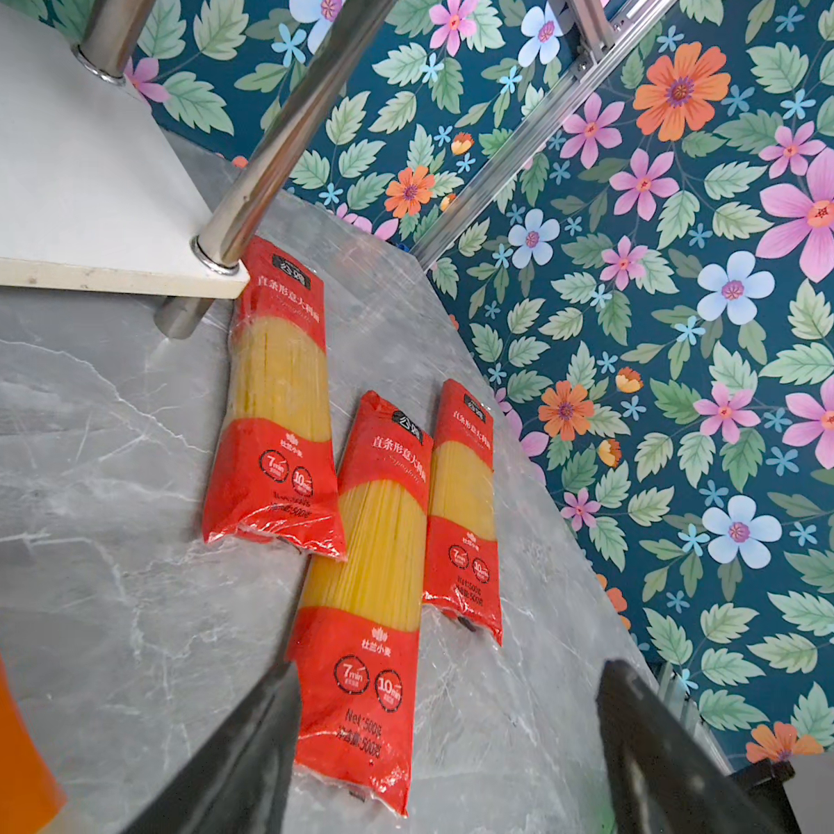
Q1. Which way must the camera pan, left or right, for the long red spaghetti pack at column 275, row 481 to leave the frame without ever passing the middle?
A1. right

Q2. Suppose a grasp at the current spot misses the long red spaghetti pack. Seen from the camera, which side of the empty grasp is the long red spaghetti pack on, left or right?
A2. left

